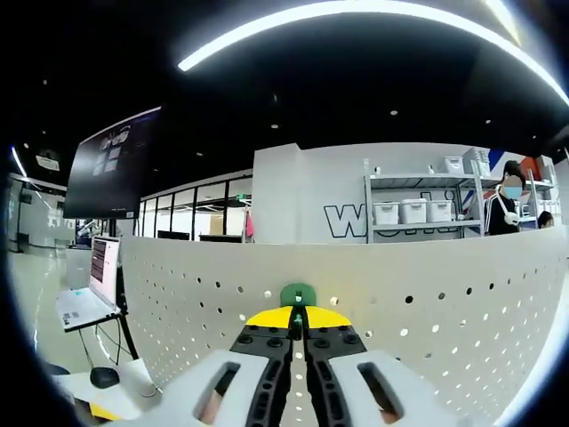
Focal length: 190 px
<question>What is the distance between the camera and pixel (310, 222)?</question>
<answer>About 105.8 inches.</answer>
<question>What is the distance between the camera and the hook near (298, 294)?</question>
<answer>About 4.8 inches.</answer>
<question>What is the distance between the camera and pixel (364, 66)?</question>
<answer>About 57.0 inches.</answer>
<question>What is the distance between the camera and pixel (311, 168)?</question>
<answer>About 110.2 inches.</answer>
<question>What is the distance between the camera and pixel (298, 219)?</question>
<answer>About 105.2 inches.</answer>
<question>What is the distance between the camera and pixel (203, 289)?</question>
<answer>About 6.2 inches.</answer>
